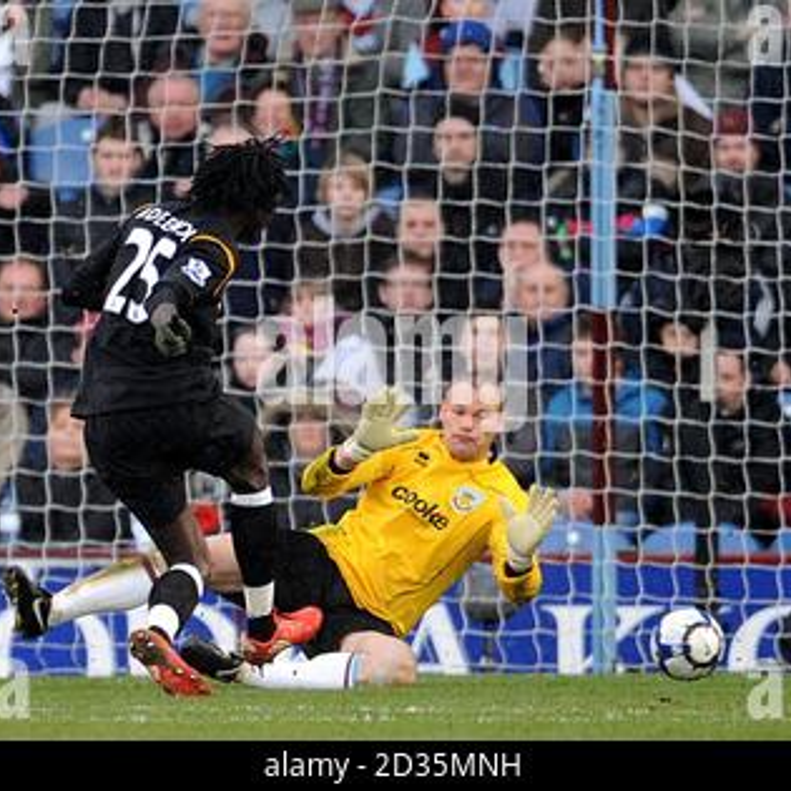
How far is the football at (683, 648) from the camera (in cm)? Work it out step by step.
Opposite edges: (688, 606), (688, 680)
Actual span ~ 28.1 cm
Span in the image = 680 - 606 = 74 px
Focal length ~ 2740 px
Distance from the camera = focal length * actual span / span in the image = 2740 * 28.1 / 74 = 1040.5 cm
